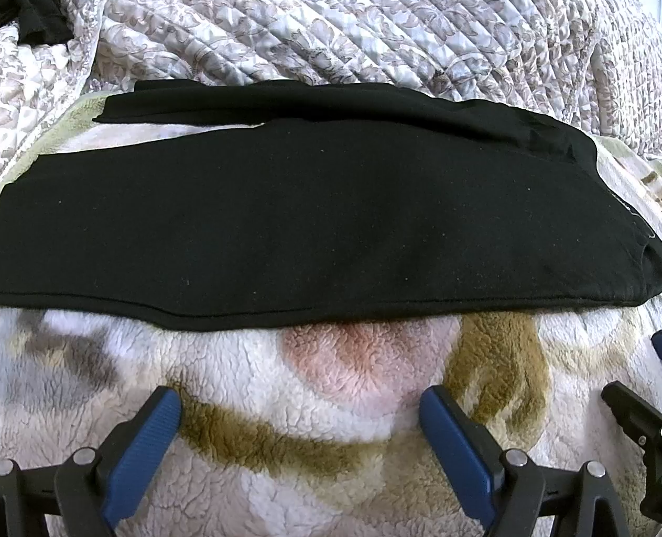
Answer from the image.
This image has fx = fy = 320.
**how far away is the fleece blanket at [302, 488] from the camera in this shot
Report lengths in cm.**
Estimated at 8.2 cm.

